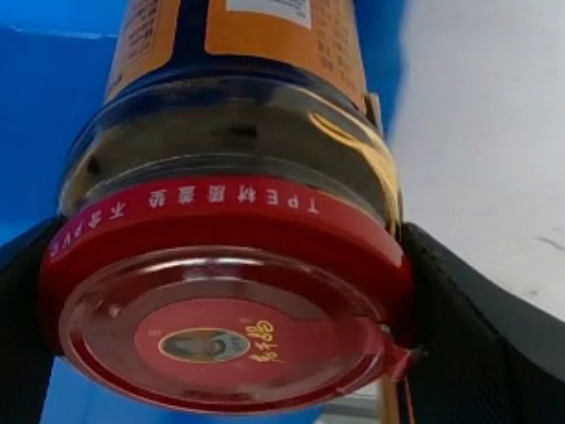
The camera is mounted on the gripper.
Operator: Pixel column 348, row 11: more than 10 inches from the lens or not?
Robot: no
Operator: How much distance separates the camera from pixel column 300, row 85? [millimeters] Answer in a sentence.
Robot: In this image, the depth of pixel column 300, row 85 is roughly 130 millimeters.
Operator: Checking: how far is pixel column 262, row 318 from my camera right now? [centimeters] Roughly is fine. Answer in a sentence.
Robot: Pixel column 262, row 318 sits 12 centimeters from the camera.
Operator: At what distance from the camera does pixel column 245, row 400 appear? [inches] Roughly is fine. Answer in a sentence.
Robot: In this image, the depth of pixel column 245, row 400 is roughly 6 inches.
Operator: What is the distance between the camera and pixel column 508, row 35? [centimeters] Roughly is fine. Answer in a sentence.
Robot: Pixel column 508, row 35 is at a depth of 28 centimeters.
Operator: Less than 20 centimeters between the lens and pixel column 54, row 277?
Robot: yes
